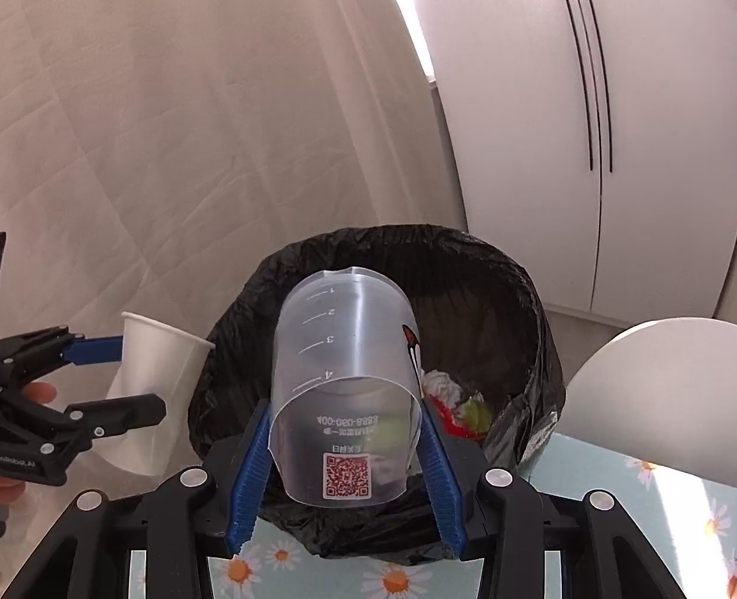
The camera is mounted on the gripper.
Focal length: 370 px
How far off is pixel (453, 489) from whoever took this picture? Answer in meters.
0.075 m.
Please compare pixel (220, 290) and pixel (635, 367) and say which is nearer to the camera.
Pixel (635, 367).
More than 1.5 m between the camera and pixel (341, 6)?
Nope.
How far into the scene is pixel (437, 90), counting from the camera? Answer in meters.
1.044 m.
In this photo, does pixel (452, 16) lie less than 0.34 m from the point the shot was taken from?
Nope.
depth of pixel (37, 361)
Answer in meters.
0.158 m.
